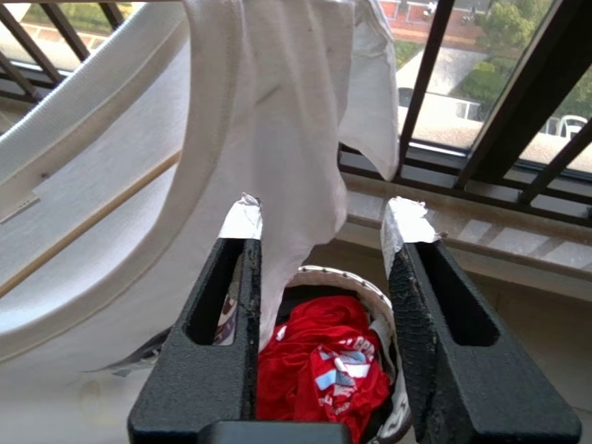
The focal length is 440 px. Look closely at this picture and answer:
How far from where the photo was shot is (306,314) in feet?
2.522

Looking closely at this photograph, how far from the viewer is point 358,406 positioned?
699 millimetres

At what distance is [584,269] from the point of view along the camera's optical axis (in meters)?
0.921

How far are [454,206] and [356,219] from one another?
21.4 centimetres

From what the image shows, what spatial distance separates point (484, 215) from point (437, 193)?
0.109m

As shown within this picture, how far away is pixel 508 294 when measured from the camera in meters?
1.198

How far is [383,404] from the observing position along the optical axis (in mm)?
746

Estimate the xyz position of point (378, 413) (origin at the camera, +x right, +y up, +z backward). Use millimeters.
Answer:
(140, -328, -753)

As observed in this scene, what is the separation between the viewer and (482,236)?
0.962 metres

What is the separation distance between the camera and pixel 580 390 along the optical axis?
1112mm

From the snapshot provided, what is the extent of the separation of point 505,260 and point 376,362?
0.415 m

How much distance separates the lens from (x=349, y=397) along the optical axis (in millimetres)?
710

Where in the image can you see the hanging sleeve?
(292, 204)

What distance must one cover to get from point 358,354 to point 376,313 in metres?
0.093

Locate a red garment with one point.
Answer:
(319,368)

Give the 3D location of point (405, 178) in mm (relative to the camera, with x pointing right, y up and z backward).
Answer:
(231, 92, -947)
